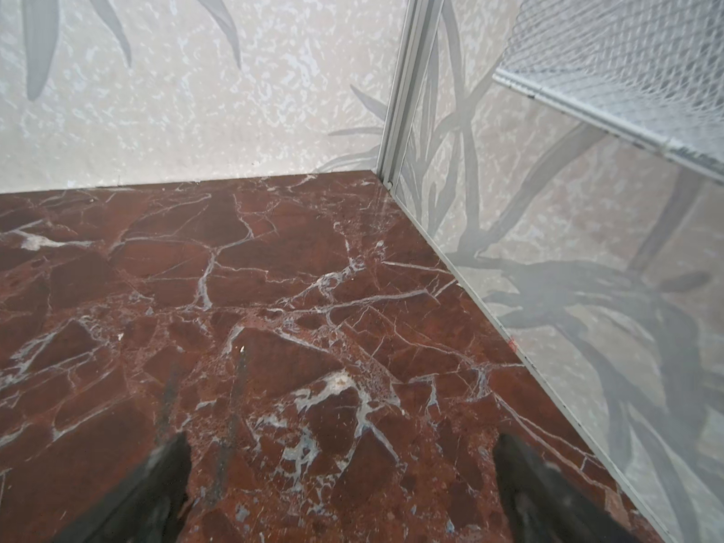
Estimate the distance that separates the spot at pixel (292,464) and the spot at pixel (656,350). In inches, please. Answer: 11.5 in
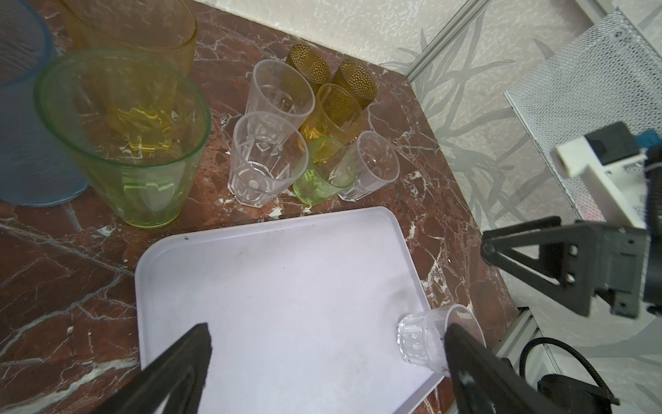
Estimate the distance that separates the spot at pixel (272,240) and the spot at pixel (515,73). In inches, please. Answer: 28.0 in
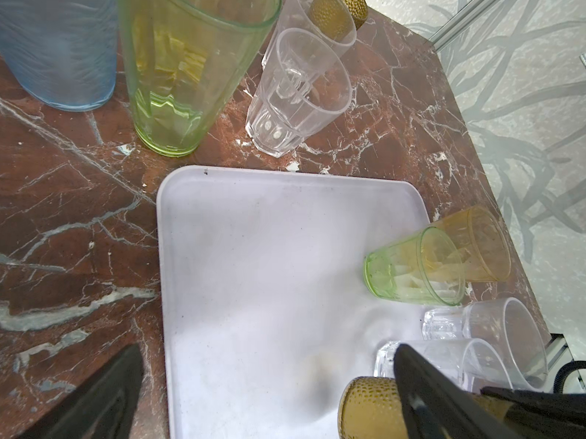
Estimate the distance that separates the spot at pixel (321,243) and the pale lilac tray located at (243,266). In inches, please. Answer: 3.9 in
